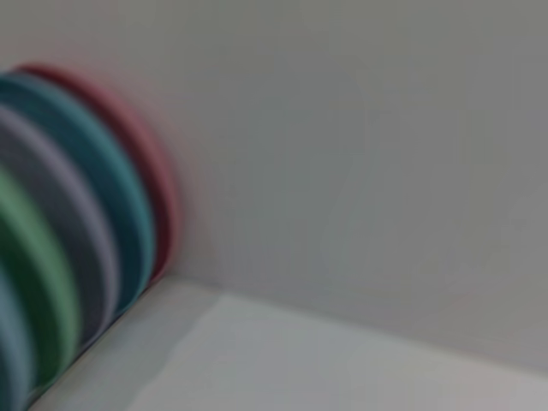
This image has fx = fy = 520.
Prompt: Point to a red plate. Return JSON.
Response: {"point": [146, 170]}

